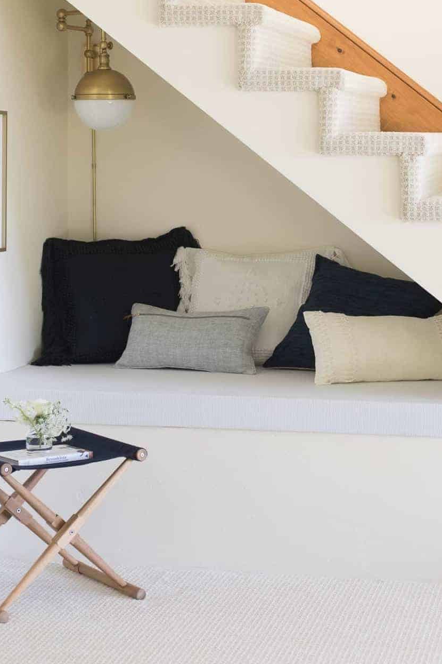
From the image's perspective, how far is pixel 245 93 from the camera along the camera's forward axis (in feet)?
12.2

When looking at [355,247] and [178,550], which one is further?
[355,247]

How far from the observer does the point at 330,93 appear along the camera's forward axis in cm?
362

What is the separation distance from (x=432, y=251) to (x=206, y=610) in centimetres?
135

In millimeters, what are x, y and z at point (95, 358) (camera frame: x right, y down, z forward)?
(-500, 104, 4536)

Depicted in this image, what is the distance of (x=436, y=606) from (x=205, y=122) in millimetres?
2238

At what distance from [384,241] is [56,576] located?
1.58 meters

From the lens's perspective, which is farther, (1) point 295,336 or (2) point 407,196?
(1) point 295,336

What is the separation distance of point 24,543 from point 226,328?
3.61 feet

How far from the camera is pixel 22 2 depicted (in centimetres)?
437

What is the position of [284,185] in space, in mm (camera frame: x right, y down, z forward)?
(267, -619, 4799)

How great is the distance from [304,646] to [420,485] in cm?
72

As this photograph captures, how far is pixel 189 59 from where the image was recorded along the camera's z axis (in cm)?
375

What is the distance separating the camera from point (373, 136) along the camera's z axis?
143 inches

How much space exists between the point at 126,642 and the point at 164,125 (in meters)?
2.34

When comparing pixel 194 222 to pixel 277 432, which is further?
pixel 194 222

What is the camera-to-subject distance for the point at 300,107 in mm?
3711

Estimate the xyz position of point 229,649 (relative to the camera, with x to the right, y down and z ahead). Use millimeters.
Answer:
(24, 920, 3335)

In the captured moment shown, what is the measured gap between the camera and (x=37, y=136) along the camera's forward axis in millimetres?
4610

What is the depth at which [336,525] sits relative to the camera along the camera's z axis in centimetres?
386

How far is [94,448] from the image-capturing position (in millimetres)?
3607
